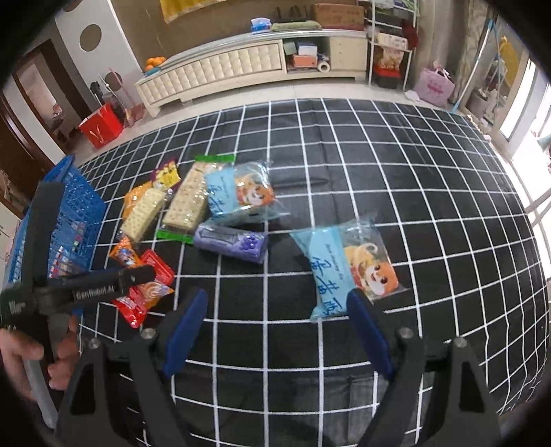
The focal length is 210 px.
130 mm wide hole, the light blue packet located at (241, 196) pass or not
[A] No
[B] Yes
B
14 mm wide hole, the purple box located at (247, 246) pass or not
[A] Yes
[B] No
B
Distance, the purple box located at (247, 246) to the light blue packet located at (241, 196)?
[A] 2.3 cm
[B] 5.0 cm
B
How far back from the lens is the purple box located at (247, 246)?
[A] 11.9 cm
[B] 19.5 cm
B
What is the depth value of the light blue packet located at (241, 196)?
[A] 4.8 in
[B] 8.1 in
B
